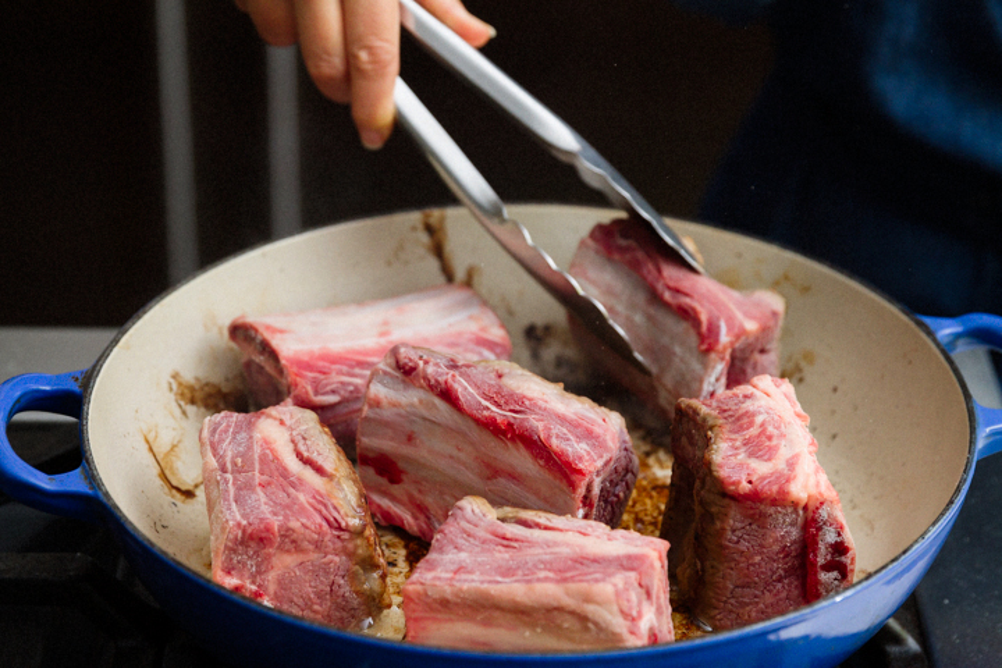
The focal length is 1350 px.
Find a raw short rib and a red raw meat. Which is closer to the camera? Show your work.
Raw short rib: pixel (355, 347), depth ≈ 53.5 cm
Red raw meat: pixel (486, 443), depth ≈ 46.6 cm
Compare the depths: 46.6 < 53.5
Closer to the camera: red raw meat
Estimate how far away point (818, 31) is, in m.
0.654
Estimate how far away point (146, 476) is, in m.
0.494
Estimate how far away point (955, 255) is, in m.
0.631
